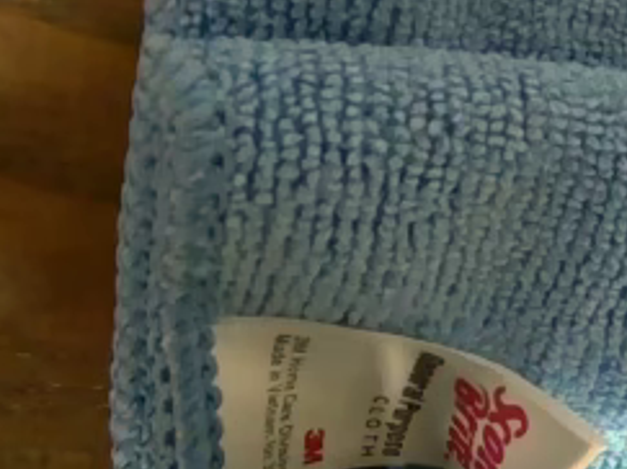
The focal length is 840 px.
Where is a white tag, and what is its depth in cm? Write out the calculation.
Position in the image: (344, 398)
Edges: (221, 408), (585, 464)
Size in pixels = sqrt((585 - 221)^2 + (464 - 408)^2) = 368 px
True size: about 3.9 cm
Depth = focal length * true size / size in pixels = 840 * 3.9 / 368 = 8.9 cm
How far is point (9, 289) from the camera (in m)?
0.08
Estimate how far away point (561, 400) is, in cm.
9.0
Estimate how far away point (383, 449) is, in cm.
8.6
